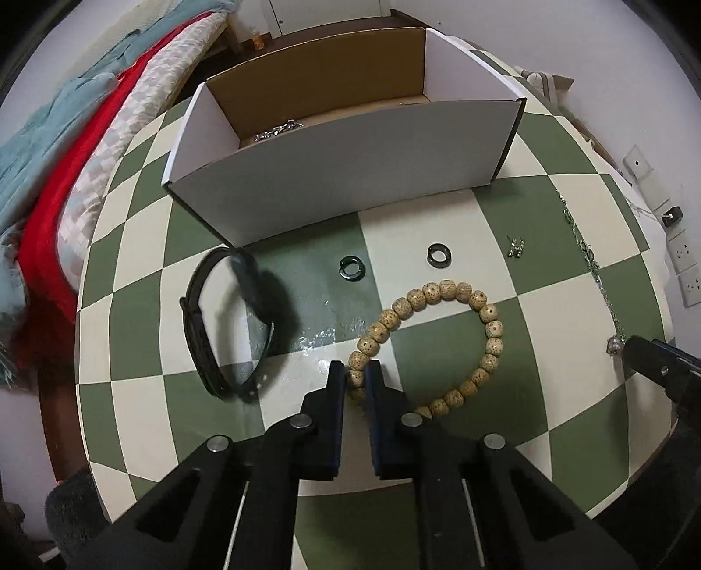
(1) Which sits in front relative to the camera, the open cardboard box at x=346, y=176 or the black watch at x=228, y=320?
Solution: open cardboard box
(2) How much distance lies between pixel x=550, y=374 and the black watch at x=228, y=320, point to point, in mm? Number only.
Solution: 187
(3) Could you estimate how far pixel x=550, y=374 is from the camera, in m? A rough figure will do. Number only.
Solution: 0.11
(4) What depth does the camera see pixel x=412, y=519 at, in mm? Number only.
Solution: 102
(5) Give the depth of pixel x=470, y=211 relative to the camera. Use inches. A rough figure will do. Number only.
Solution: 6
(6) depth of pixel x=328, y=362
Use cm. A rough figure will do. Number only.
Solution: 13
